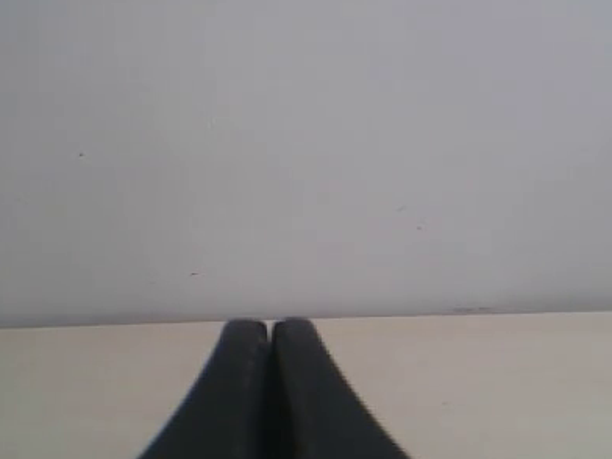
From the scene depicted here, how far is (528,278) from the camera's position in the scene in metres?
0.751

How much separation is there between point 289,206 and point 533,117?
0.763ft

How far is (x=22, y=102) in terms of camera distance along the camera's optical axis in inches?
26.80

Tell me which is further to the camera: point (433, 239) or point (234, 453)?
point (433, 239)

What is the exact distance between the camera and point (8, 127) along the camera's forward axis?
689mm

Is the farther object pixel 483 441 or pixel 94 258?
pixel 94 258

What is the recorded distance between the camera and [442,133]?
69.5 cm

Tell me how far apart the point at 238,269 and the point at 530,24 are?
0.345 metres

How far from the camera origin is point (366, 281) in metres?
0.752

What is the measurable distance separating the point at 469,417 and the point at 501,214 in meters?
0.215

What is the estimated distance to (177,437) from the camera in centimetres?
8.4

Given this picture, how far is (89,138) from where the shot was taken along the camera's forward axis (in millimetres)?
694

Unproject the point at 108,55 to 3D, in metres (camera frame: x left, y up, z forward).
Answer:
(0.175, 0.154, 0.665)

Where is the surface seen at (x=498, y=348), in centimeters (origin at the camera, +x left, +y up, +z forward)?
(-16.4, -10.1, 68.2)

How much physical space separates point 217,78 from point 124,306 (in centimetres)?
24.6

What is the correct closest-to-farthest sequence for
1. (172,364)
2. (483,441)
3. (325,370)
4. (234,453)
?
1. (234,453)
2. (325,370)
3. (483,441)
4. (172,364)

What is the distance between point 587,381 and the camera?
630mm

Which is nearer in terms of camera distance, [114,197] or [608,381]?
[608,381]

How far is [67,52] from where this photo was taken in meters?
0.664

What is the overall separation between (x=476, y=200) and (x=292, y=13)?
242 mm

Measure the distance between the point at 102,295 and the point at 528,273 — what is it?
40.9cm

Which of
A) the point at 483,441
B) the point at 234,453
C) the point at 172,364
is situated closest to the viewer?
the point at 234,453

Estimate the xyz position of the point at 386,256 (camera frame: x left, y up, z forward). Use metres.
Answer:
(-0.076, -0.025, 0.742)
